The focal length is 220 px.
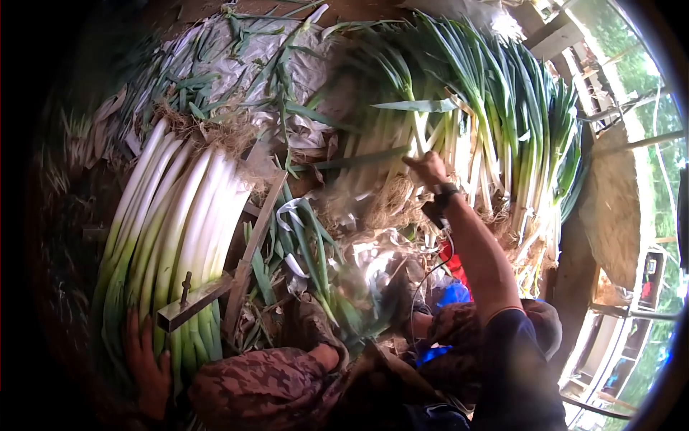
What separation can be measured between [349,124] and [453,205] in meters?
0.438

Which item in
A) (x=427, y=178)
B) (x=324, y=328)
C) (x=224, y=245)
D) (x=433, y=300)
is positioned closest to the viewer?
(x=224, y=245)

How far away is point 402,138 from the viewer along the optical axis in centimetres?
59.2

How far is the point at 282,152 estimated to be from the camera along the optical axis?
0.628 meters

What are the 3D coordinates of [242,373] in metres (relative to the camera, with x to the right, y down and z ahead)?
(-0.167, 0.219, 0.223)

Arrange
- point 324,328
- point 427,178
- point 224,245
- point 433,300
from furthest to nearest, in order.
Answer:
point 433,300
point 324,328
point 427,178
point 224,245

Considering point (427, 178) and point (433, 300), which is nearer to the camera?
point (427, 178)

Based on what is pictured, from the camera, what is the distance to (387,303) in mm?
644

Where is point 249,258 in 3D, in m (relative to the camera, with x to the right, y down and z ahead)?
(-0.244, 0.087, 0.437)

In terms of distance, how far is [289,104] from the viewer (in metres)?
0.624

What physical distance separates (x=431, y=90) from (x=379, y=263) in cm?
55.9

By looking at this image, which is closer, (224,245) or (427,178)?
(224,245)

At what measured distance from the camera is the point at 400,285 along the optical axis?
25.41 inches

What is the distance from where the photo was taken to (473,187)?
23.40 inches

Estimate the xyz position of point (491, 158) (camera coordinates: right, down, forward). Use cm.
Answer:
(40.6, -18.6, 57.5)

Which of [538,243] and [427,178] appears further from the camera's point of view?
[538,243]

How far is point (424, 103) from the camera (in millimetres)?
535

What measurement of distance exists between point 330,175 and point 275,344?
579 mm

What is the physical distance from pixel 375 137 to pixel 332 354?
0.639m

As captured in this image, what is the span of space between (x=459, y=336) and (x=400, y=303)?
0.873ft

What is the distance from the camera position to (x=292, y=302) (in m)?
0.629

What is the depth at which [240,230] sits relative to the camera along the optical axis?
1.974ft

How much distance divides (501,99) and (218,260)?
3.051 feet
